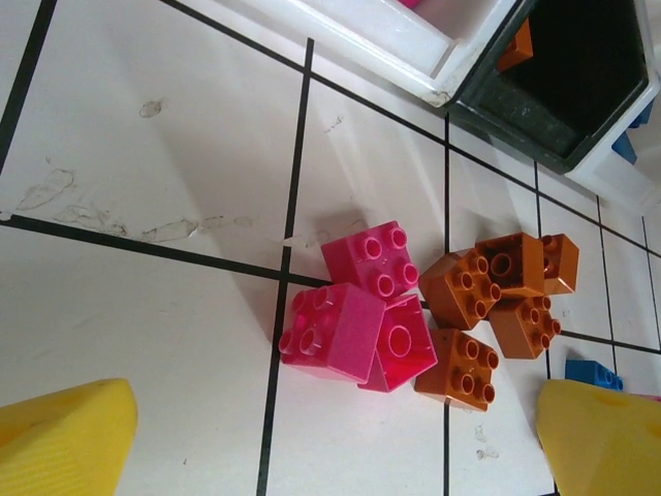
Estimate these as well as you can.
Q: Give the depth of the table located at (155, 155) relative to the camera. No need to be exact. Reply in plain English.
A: The distance from the camera to the table located at (155, 155) is 147 millimeters.
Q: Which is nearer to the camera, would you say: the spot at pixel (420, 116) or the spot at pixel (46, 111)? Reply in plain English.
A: Between the spot at pixel (420, 116) and the spot at pixel (46, 111), the lens is nearest to the spot at pixel (46, 111).
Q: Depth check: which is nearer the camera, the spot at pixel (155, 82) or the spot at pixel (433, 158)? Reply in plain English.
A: Of the spot at pixel (155, 82) and the spot at pixel (433, 158), the camera is closer to the spot at pixel (155, 82).
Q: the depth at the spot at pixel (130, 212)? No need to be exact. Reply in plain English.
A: From the lens, the spot at pixel (130, 212) is about 139 millimeters away.
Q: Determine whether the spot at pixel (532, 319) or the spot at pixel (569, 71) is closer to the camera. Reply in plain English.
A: The spot at pixel (532, 319) and the spot at pixel (569, 71) differ in depth, and the closer of them is the spot at pixel (532, 319).
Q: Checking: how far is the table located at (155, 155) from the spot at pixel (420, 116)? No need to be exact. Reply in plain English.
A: A string stretched from the table located at (155, 155) to the spot at pixel (420, 116) would measure 154 millimeters.
